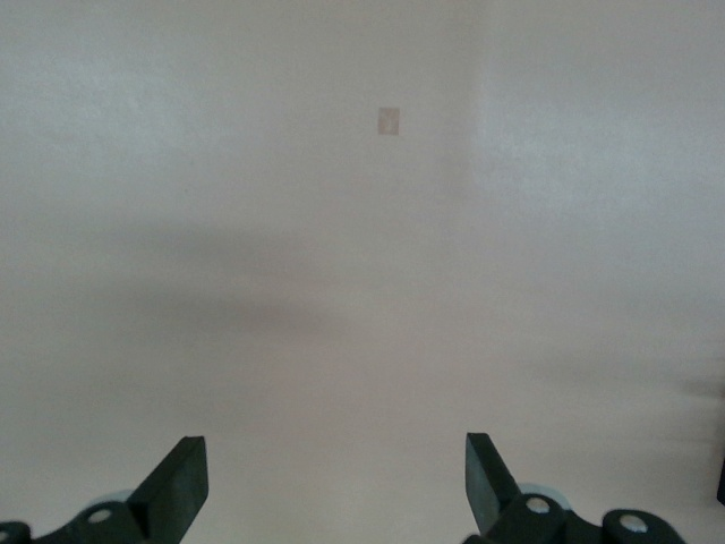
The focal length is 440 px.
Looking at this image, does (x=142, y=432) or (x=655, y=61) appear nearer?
(x=655, y=61)

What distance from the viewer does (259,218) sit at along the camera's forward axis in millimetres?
524

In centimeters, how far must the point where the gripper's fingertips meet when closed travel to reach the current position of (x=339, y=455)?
45.2

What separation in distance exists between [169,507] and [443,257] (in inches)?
17.19

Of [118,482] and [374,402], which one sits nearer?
[374,402]

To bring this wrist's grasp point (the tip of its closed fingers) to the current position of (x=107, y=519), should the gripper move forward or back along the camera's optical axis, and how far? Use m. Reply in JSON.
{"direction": "back", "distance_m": 0.063}

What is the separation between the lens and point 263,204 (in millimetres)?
520

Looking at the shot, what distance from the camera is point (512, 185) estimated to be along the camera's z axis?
504 millimetres

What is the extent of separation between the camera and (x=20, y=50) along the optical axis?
0.497 m

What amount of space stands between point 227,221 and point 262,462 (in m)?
0.323

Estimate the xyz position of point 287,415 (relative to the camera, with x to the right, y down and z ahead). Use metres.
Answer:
(-0.103, 0.181, 0.572)

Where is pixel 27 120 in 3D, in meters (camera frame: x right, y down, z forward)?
(-0.398, -0.184, 0.512)

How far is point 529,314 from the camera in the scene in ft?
1.749

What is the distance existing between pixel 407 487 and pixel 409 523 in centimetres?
5.5

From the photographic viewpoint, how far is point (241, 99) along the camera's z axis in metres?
0.498

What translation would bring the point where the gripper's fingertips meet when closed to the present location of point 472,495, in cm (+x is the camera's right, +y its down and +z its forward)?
(4.4, 0.7, -2.6)

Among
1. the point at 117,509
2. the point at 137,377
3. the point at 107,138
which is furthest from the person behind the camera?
the point at 137,377

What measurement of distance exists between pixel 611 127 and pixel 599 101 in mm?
32

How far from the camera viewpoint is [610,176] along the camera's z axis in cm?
49.8

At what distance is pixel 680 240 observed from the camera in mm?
509

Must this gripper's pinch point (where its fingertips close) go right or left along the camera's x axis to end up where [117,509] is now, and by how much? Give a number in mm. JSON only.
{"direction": "left", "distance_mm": 50}

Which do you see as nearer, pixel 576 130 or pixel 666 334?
pixel 576 130

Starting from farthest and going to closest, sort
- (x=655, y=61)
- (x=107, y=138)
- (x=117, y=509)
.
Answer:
(x=107, y=138) > (x=655, y=61) > (x=117, y=509)

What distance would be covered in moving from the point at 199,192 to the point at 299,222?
0.407 ft

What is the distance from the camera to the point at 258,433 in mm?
579

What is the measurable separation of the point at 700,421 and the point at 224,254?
2.073 ft

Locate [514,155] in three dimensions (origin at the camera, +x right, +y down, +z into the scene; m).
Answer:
(0.169, -0.138, 0.498)
